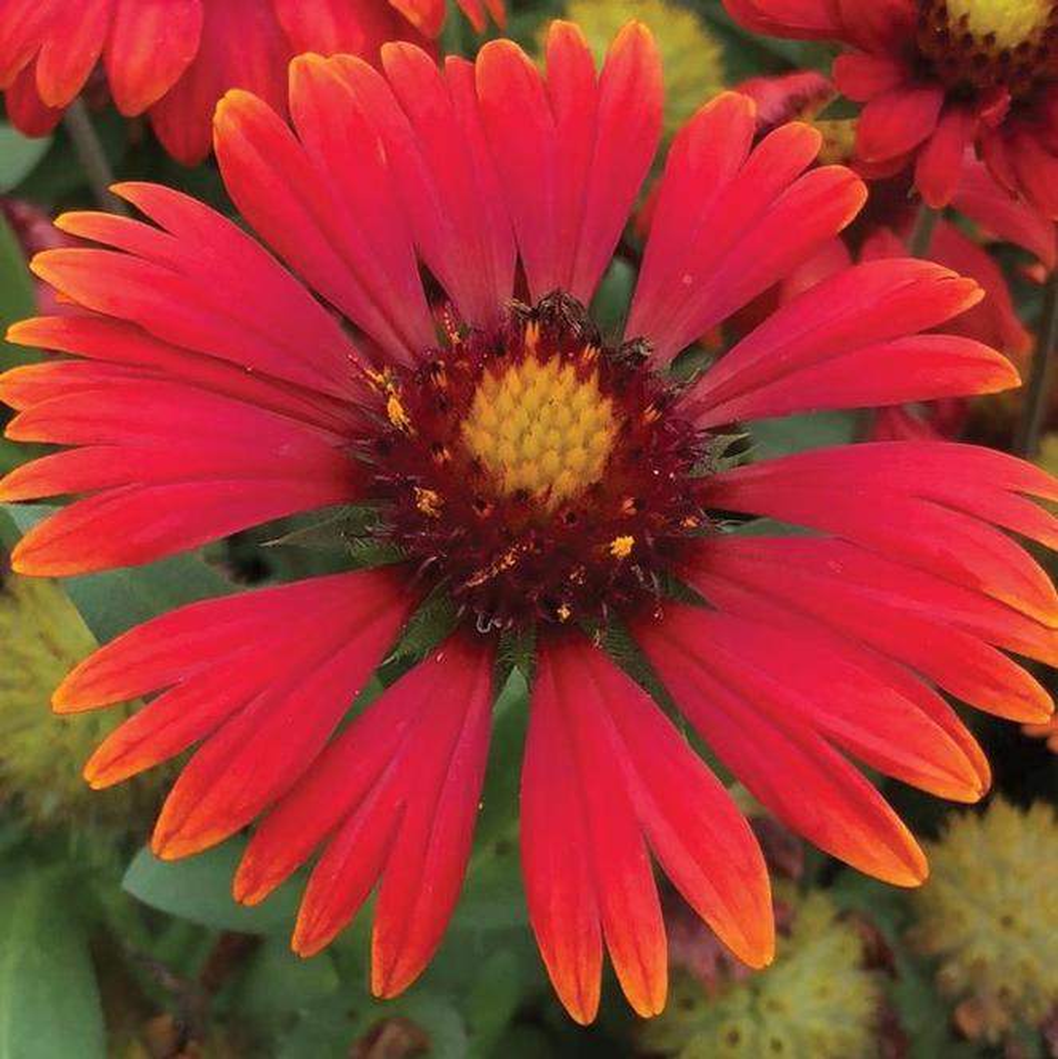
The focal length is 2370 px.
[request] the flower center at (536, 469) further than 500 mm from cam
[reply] no
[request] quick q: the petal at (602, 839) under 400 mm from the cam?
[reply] yes
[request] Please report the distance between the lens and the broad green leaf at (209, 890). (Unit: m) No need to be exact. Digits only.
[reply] 0.19
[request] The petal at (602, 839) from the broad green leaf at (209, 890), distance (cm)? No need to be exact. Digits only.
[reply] 4
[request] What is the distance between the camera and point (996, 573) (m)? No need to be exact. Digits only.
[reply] 0.17
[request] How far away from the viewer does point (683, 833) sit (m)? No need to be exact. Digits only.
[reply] 0.17
